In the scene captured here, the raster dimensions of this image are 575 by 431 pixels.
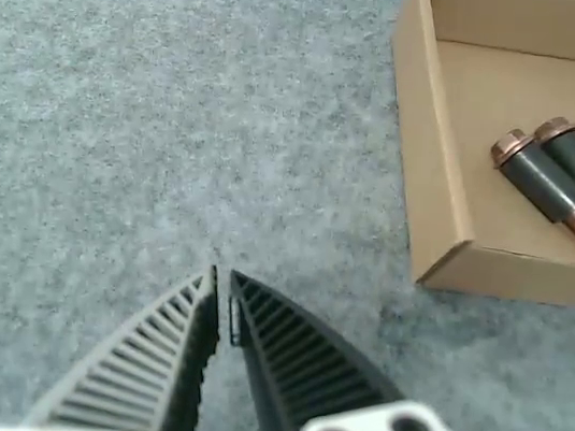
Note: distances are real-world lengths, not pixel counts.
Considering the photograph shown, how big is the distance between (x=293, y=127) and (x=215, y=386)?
113 millimetres

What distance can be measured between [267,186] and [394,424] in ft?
0.442

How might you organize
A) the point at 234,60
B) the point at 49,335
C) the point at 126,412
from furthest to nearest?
the point at 234,60
the point at 49,335
the point at 126,412

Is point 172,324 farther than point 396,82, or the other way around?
point 396,82

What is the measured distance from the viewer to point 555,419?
17.6 cm

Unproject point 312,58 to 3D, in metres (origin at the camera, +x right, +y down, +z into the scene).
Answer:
(0.012, -0.077, 0.238)

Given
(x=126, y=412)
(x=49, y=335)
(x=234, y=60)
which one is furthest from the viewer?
(x=234, y=60)

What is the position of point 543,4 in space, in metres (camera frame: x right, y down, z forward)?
(0.130, -0.107, 0.251)

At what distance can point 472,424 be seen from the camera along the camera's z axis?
17.2 centimetres

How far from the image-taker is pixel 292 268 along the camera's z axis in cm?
18.8

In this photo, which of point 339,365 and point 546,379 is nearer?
point 339,365

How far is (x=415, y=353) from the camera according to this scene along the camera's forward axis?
7.11 inches

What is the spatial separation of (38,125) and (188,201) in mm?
73

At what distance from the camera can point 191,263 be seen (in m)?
0.183

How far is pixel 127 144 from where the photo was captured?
0.203m

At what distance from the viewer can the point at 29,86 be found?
0.689ft

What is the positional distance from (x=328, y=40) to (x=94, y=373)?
0.668 ft

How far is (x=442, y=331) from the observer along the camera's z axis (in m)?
0.186

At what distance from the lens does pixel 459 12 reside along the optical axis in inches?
10.09

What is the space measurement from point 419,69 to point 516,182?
7.2cm

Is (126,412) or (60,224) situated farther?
(60,224)

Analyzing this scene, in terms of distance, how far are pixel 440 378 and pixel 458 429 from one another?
0.056ft

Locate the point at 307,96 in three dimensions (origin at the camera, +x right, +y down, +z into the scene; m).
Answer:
(0.009, -0.056, 0.226)
